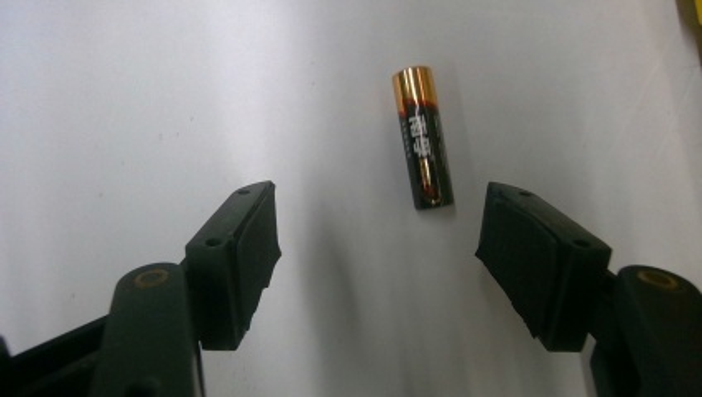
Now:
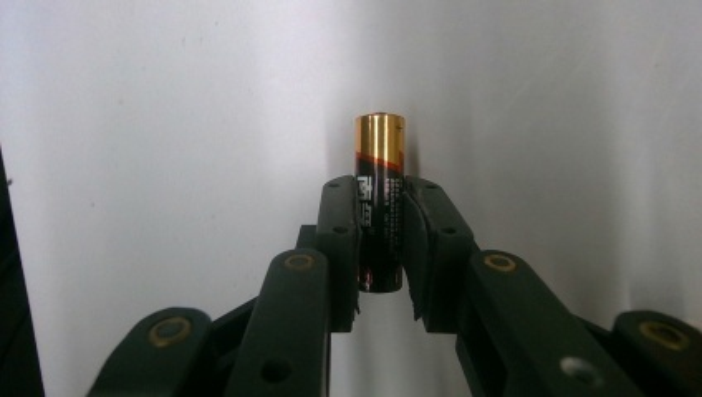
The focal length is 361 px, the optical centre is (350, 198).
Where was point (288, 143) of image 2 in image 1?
hidden
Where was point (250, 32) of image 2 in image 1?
[226, 127]
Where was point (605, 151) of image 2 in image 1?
hidden
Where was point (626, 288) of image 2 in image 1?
hidden
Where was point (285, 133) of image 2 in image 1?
hidden
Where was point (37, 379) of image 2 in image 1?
out of view
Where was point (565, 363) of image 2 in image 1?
on the gripper
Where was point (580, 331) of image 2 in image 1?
on the gripper
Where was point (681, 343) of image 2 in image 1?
on the gripper
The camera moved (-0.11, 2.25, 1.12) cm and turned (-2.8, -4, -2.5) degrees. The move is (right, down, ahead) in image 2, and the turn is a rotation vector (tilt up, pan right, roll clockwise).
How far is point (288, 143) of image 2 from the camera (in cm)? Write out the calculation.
In image 1: hidden, so can't triangulate
Estimated depth ~ 12.4 cm
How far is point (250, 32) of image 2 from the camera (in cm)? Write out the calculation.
In image 1: (226, 127)
Lens distortion: small
Corrected for the turn = (226, 127) rotated by (2.8, 4, 2.5) degrees = (256, 105)
Parallax in y = 105 - 32 = 73 px
Pixels from centre = 105 - 198 = -93 px
Depth = (focal length * move down - pixels from centre * move ahead) / parallax = (361 * 2.25 - (-93) * 1.12) / 73 = (812.25 - (-104.16)) / 73 = 916.41 / 73 = 12.6 cm
